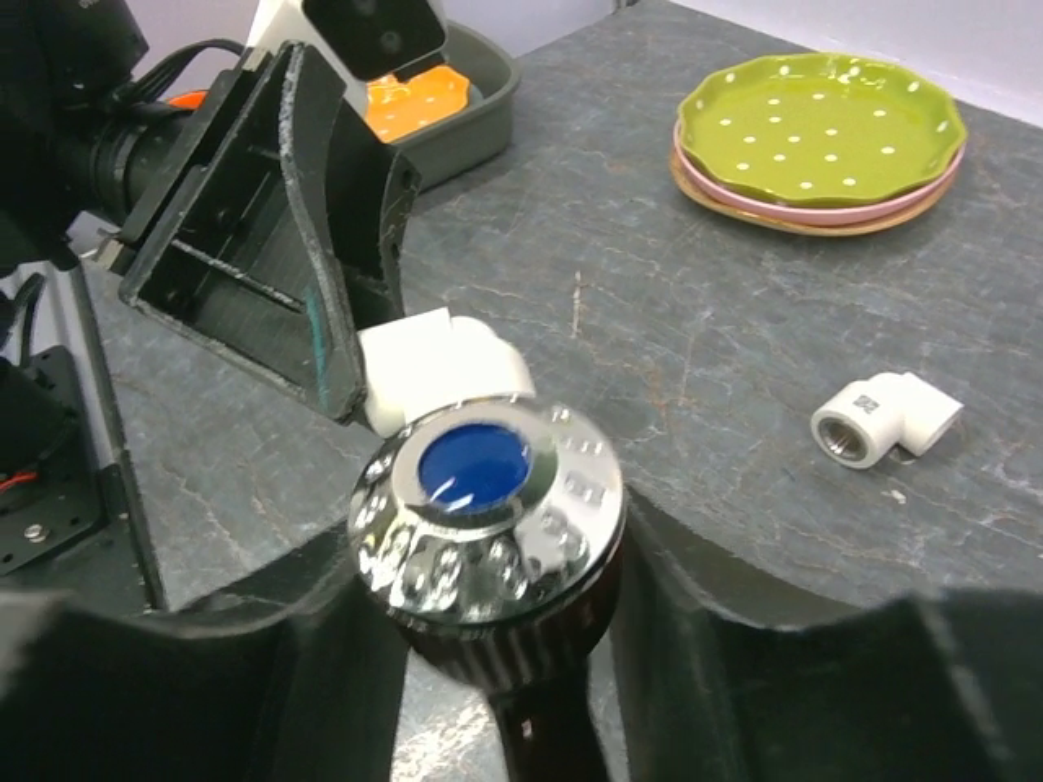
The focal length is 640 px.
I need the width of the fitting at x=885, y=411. 39 mm
